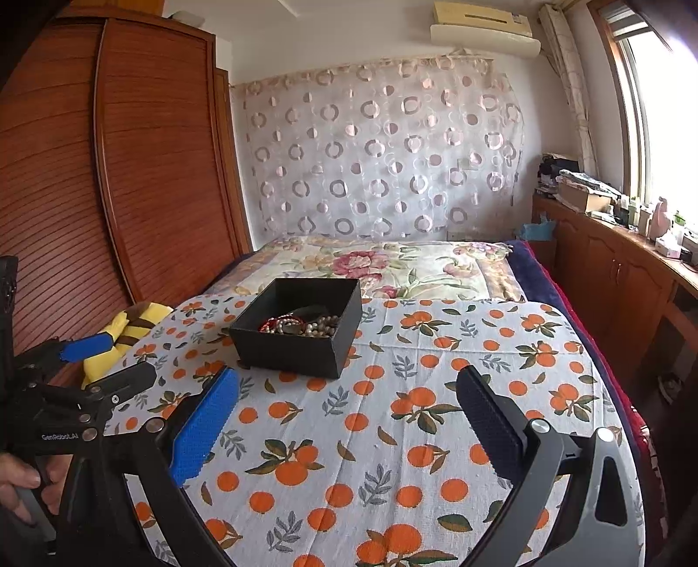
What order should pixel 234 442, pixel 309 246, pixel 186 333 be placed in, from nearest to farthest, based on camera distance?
pixel 234 442 < pixel 186 333 < pixel 309 246

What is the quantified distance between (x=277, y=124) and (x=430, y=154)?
4.139 ft

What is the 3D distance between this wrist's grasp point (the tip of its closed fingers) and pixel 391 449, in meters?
0.119

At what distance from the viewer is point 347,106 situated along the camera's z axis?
1707 millimetres

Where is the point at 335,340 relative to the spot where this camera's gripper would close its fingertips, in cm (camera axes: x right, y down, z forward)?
(-1.2, 0.8, 12.8)

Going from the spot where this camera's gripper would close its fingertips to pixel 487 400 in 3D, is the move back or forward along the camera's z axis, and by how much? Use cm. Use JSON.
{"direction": "back", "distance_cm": 5.2}

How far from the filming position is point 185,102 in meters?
0.840

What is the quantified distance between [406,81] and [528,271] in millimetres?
1620

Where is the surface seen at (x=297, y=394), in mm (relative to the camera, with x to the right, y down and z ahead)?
(-52, 103, 262)

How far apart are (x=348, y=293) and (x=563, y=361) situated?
0.962 feet

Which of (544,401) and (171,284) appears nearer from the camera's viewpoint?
(544,401)

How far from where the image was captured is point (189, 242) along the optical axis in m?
1.056

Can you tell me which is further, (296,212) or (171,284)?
(296,212)

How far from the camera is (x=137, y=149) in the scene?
67.2 centimetres

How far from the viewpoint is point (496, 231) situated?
1886 mm

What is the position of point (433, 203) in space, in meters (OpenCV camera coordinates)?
(0.672, -0.712, 1.945)

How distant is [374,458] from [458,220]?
208.8 cm

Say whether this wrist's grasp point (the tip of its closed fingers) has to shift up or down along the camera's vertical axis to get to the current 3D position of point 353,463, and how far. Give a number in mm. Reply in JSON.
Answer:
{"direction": "down", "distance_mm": 100}

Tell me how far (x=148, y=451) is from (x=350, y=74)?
230.6 cm

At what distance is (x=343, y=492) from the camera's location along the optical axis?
16.4cm

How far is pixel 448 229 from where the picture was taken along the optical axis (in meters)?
2.018

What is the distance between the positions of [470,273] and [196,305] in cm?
99.0

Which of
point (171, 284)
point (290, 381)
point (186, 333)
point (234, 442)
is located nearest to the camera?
point (234, 442)

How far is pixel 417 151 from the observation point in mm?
1777

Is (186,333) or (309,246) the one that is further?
(309,246)

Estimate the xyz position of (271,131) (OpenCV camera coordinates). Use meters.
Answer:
(-0.641, -1.371, 1.897)

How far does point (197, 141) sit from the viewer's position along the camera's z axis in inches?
39.06
